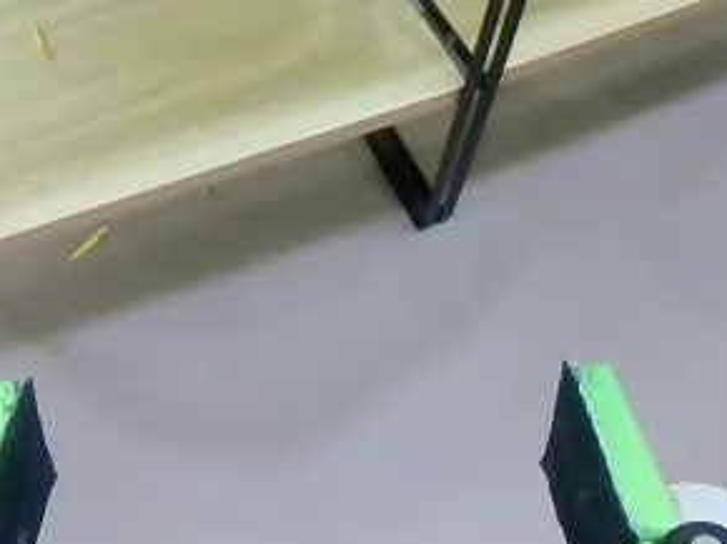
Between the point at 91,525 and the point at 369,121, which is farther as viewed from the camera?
the point at 91,525

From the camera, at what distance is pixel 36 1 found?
1.591 ft

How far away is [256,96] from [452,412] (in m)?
0.239

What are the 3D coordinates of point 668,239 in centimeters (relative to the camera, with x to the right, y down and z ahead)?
(22.6, -2.0, 65.1)

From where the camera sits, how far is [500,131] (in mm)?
675

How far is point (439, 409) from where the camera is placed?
576 millimetres

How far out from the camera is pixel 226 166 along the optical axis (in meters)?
0.454

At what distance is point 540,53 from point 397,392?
8.95 inches

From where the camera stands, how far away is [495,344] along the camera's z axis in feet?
1.970

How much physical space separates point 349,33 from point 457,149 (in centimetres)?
9.5

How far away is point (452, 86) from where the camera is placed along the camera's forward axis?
19.29 inches

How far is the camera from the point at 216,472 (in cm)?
54.2

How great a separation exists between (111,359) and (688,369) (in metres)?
0.388

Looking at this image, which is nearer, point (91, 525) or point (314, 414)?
point (91, 525)

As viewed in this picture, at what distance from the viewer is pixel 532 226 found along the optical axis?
0.642m

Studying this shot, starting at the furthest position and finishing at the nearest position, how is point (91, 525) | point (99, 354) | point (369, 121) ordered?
point (99, 354)
point (91, 525)
point (369, 121)

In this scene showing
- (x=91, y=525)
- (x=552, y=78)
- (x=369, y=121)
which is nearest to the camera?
(x=369, y=121)

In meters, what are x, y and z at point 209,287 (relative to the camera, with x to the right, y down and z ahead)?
(-0.101, 0.011, 0.595)

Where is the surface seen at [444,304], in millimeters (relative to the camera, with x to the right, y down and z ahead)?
(55, 22, 609)

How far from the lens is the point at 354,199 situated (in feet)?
2.090

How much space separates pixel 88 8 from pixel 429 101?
0.201 m

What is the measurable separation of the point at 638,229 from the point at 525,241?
3.55 inches

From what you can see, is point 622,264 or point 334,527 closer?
point 334,527
